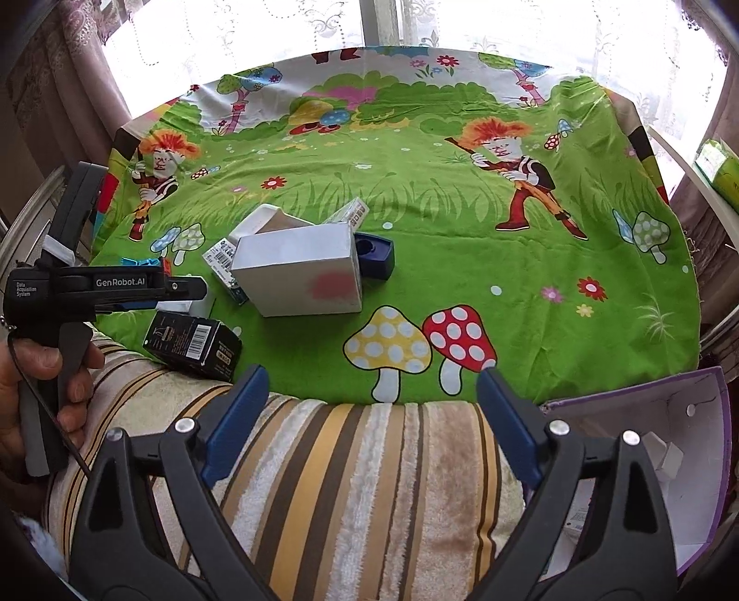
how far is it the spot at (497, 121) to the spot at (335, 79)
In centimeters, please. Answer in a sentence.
Taking depth into account, the spot at (497, 121) and the spot at (335, 79) are 32.6 cm apart.

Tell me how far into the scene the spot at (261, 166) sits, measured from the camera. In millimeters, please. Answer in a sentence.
From the viewpoint of this photo, the spot at (261, 166) is 396 mm away.

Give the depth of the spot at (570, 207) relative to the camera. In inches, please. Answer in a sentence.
From where the picture was taken, the spot at (570, 207) is about 11.1 in away.

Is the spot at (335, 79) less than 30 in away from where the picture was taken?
yes

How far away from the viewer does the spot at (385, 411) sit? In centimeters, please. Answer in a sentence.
Looking through the camera, the spot at (385, 411) is about 15.3 cm away.

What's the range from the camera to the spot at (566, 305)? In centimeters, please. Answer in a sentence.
From the lens, the spot at (566, 305) is about 20.8 cm away.

